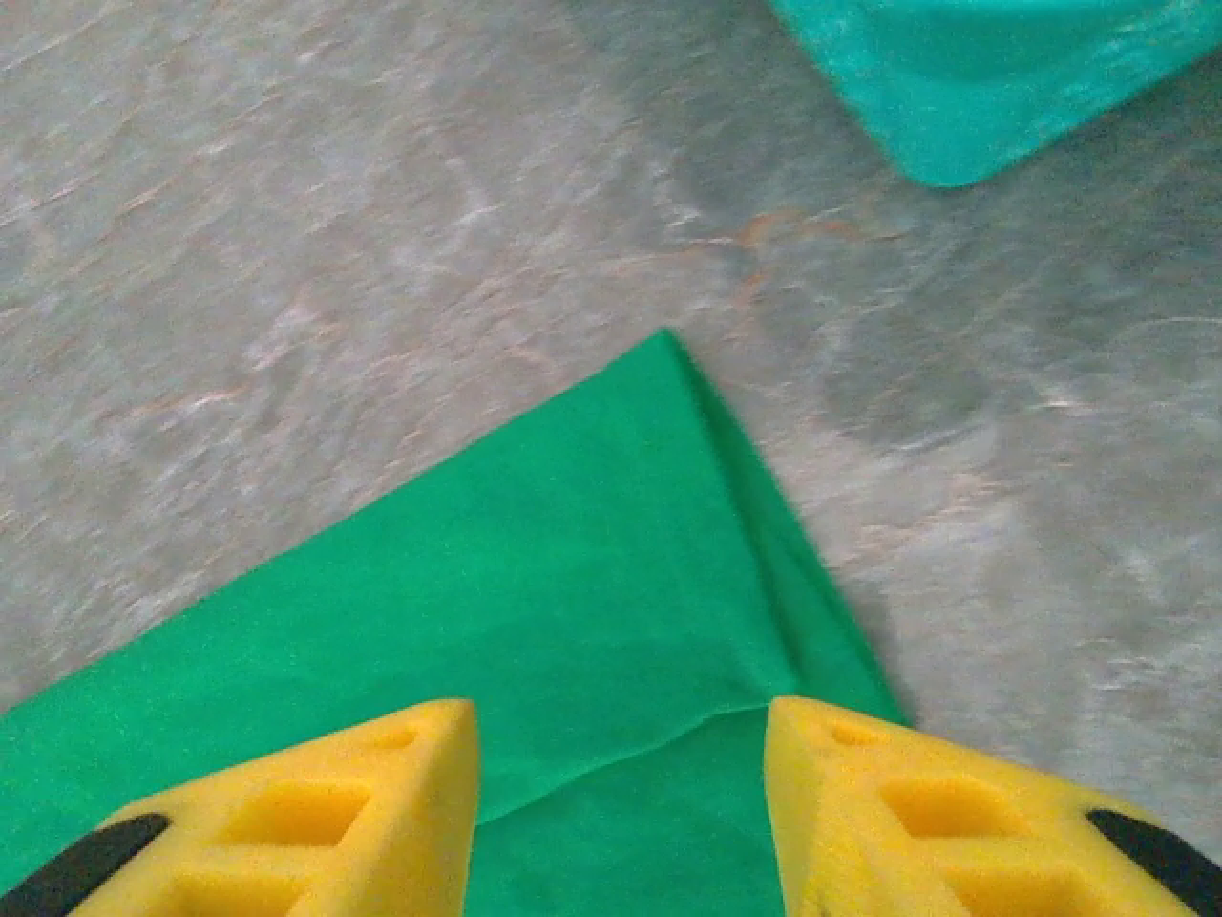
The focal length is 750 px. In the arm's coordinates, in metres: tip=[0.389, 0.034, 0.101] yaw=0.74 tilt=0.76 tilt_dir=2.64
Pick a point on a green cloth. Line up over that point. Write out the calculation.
Green cloth: at (604, 574)
Spot straight below the gripper: (725, 694)
Offset right in the picture ≈ -0.029 m
Offset up in the picture ≈ 0.028 m
Picture right, in the arm's axes = (cos(yaw), sin(yaw)) = (cos(0.74), sin(0.74)) = (0.738, 0.674)
Picture up, in the arm's axes = (-sin(yaw), cos(yaw)) = (-0.674, 0.738)
Move = offset right × picture right + offset up × picture up = -0.029 × (0.738, 0.674) + 0.028 × (-0.674, 0.738) = (-0.040, 0.001) m
New position = tip + move = (0.389, 0.034) + (-0.040, 0.001) = (0.349, 0.035) m
Length of the move = √((-0.040)² + 0.001²) = 0.040 m
Lined up to begin with (within 0.02 m)? 0.040 ≥ 0.02, so no
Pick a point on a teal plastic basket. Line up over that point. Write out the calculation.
Teal plastic basket: at (961, 86)
Spot straight below the gripper: (725, 694)
Offset right in the picture ≈ 0.053 m
Offset up in the picture ≈ 0.099 m
Picture right, in the arm's axes = (cos(yaw), sin(yaw)) = (cos(0.74), sin(0.74)) = (0.738, 0.674)
Picture up, in the arm's axes = (-sin(yaw), cos(yaw)) = (-0.674, 0.738)
Move = offset right × picture right + offset up × picture up = 0.053 × (0.738, 0.674) + 0.099 × (-0.674, 0.738) = (-0.028, 0.109) m
New position = tip + move = (0.389, 0.034) + (-0.028, 0.109) = (0.361, 0.143) m
Length of the move = √((-0.028)² + 0.109²) = 0.113 m
Lined up to begin with (within 0.02 m)? 0.113 ≥ 0.02, so no
